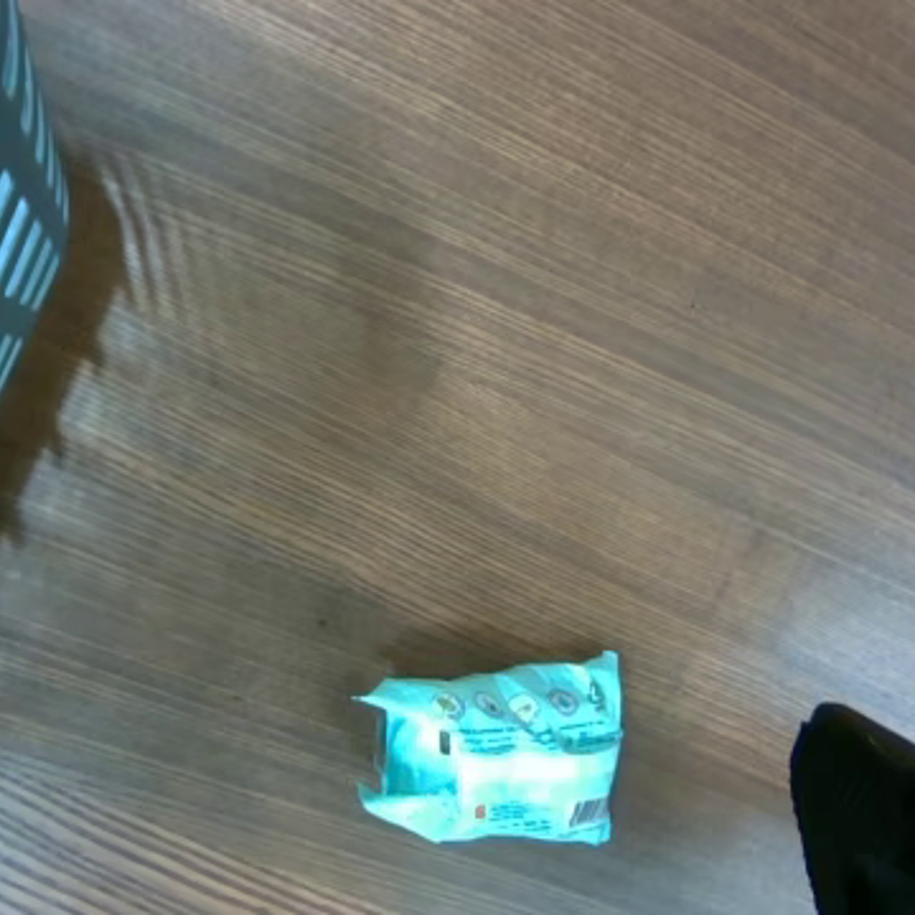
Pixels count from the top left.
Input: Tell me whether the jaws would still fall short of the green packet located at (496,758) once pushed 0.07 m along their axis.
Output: yes
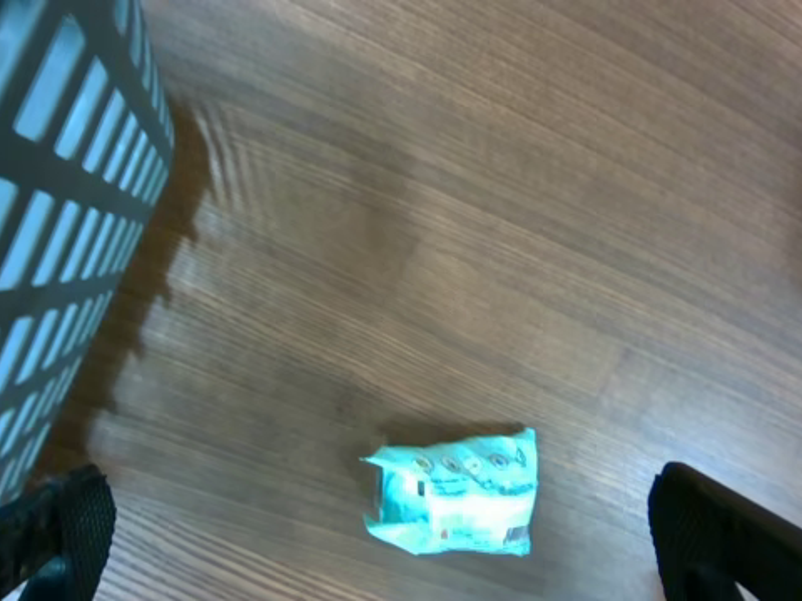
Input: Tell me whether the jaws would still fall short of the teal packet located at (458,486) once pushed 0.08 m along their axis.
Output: yes
